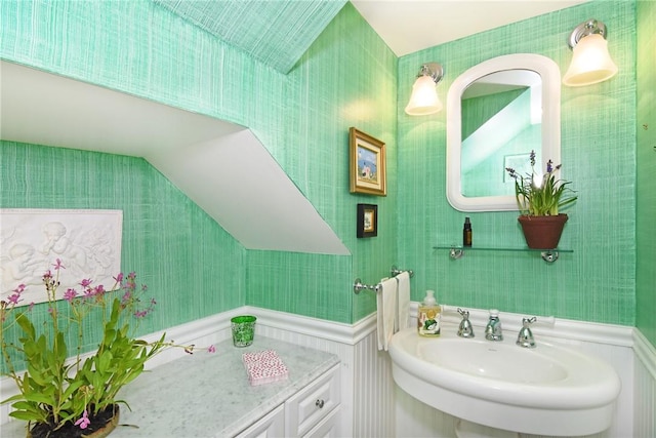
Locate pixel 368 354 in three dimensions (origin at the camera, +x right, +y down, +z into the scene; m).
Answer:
(0.18, 0.59, 1.46)

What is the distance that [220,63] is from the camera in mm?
923

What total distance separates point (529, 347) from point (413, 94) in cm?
121

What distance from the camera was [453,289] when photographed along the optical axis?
1.65 m

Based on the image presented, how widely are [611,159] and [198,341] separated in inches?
72.1

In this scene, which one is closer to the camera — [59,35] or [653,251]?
[59,35]

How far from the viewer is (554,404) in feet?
3.23

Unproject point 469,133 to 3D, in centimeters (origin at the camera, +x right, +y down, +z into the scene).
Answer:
(69, -41, 162)

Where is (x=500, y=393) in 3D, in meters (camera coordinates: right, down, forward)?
(0.52, 0.53, 1.02)

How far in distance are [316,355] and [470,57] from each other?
5.08 ft

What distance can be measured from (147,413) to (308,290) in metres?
0.70

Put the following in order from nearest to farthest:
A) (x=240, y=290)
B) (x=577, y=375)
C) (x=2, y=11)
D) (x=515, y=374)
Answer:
1. (x=2, y=11)
2. (x=577, y=375)
3. (x=515, y=374)
4. (x=240, y=290)

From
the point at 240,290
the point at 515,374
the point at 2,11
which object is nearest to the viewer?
the point at 2,11

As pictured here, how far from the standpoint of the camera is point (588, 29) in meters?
1.32

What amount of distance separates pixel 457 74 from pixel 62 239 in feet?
5.80

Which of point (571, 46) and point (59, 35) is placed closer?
point (59, 35)

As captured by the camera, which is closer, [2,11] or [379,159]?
[2,11]

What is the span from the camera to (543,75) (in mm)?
1453

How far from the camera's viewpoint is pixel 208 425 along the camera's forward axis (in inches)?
35.5

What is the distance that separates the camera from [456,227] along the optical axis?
165cm

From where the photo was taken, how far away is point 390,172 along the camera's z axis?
173 cm

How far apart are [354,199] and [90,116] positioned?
0.93 meters

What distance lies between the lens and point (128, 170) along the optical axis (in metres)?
1.21
